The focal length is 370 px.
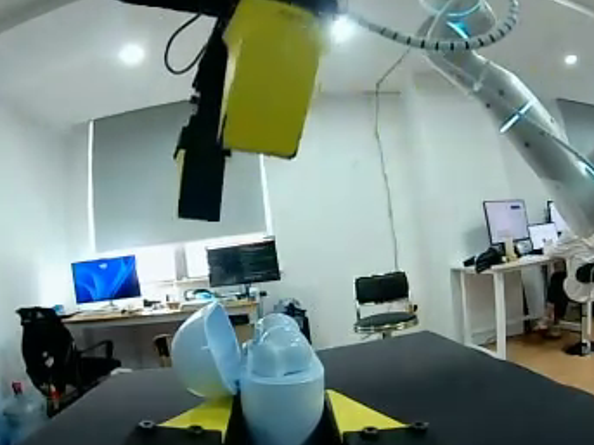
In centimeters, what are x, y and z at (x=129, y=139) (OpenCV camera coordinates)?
(-139.7, -72.5, 279.1)

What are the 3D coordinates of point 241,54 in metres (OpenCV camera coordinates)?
(-0.013, -0.041, 0.080)

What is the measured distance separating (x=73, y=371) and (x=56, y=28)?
6.722 ft

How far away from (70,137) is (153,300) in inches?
68.02

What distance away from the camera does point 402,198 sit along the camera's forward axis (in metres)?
2.808

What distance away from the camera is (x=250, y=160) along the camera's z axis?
109.74 inches

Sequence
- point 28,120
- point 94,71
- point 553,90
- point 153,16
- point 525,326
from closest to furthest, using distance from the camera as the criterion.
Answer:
1. point 153,16
2. point 94,71
3. point 28,120
4. point 525,326
5. point 553,90

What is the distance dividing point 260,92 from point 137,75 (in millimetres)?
2743

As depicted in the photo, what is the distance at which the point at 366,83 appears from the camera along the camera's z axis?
9.569ft

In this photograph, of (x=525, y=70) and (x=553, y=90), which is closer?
(x=525, y=70)

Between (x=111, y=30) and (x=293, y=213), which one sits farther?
(x=293, y=213)

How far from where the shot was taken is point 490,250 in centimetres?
223.0

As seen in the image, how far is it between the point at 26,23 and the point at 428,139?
116.25 inches

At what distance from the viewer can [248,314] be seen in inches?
85.02

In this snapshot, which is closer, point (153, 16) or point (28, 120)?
point (153, 16)

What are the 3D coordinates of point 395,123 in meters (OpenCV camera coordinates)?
(0.825, -0.834, 2.908)

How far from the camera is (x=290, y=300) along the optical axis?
261.5 cm

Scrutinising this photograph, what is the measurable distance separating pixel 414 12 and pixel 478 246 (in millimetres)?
1816

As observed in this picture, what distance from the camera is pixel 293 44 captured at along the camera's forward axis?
83 mm

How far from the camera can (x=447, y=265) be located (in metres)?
2.653

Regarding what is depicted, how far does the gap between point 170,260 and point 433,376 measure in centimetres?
249.3

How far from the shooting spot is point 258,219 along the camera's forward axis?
2730 mm

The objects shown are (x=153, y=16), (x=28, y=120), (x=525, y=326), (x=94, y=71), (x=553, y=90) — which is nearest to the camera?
(x=153, y=16)
